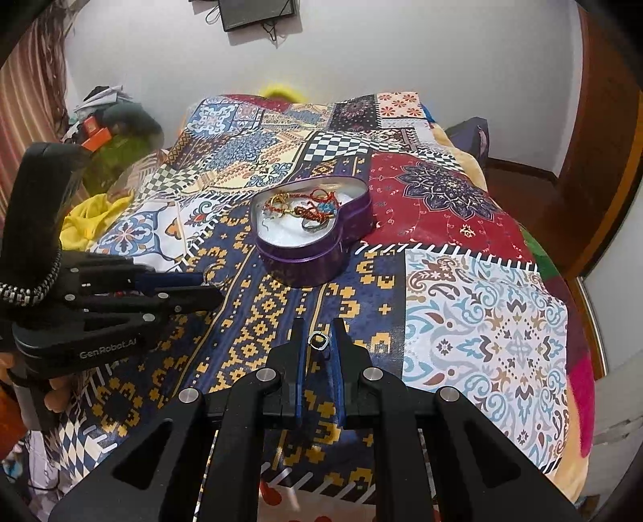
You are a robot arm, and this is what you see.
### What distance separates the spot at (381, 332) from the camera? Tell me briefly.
Around 12.6cm.

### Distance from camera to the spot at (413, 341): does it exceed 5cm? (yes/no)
yes

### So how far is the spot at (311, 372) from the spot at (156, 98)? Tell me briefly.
Looks like 188.4cm.

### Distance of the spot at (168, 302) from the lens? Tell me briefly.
12.9cm from the camera.

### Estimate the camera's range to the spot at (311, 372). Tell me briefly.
Roughly 12.0cm from the viewpoint.

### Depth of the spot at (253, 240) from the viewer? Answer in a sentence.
The depth is 21.8cm.

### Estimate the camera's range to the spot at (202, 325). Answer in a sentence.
It's roughly 15.8cm from the lens.

